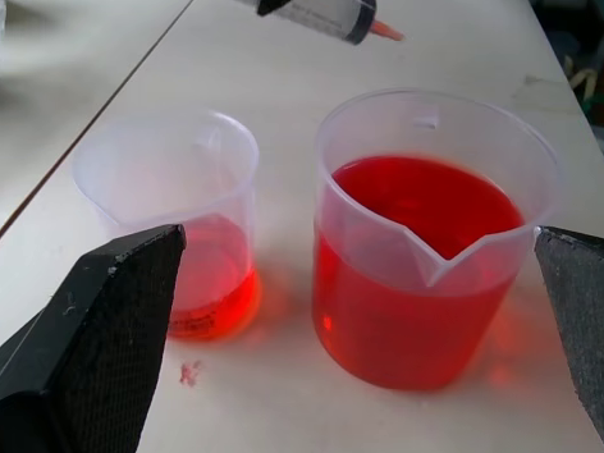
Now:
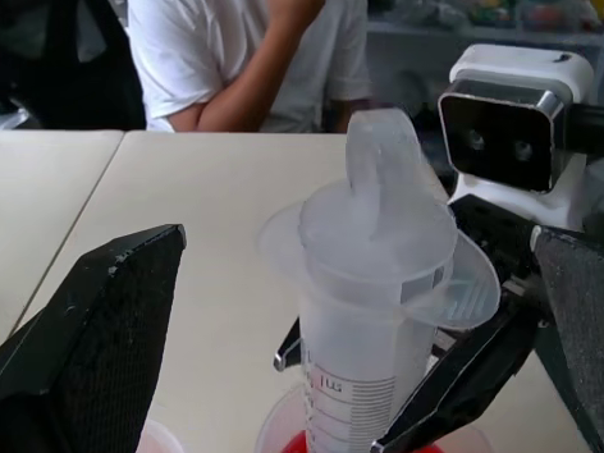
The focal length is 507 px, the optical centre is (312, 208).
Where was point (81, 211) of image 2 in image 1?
[176, 19]
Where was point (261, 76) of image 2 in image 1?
out of view
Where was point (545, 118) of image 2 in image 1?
out of view
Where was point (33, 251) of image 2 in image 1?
[132, 44]
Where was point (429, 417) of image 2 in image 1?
moved
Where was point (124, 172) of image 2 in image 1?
out of view
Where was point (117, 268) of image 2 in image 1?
on the gripper
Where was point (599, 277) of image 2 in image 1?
on the gripper
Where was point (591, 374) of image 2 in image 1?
on the gripper
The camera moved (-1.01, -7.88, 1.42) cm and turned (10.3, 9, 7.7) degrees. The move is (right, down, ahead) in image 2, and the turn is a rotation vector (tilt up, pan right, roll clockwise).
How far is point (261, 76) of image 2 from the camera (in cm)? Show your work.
Match in image 1: out of view, so can't triangulate
Depth by eye: about 81.3 cm
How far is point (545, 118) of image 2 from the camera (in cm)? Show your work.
Match in image 1: out of view, so can't triangulate
Depth by eye: about 15.6 cm
